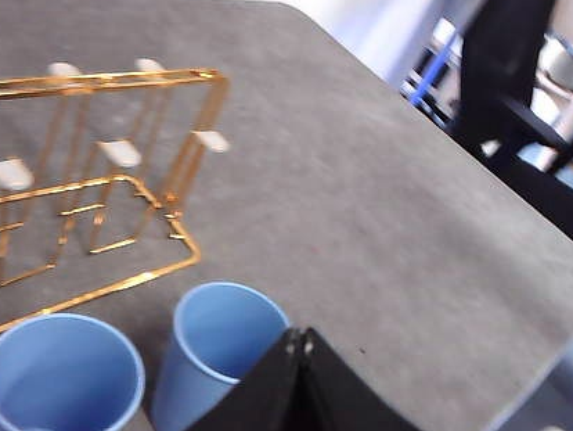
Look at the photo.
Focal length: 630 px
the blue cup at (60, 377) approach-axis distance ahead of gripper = 9 in
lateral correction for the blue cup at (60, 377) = left
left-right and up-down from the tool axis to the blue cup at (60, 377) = left: 6 in, down: 6 in
